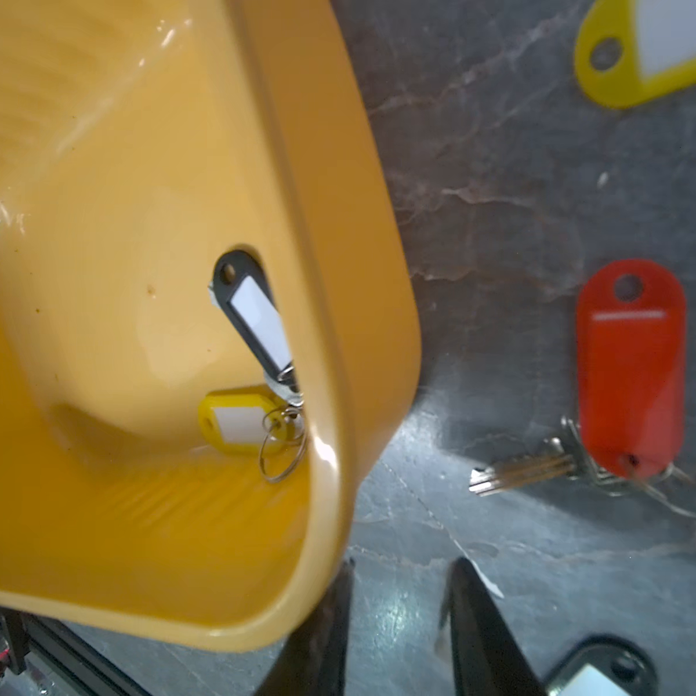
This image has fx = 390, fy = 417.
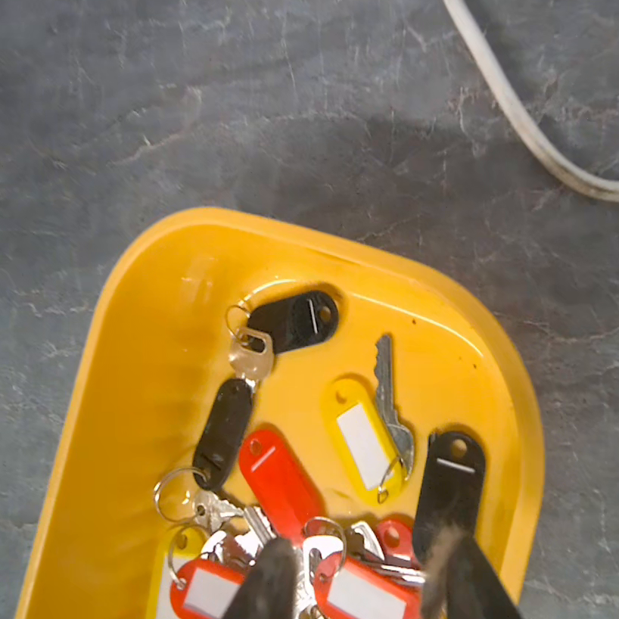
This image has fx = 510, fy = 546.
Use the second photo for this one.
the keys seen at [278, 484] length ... 0.04 m
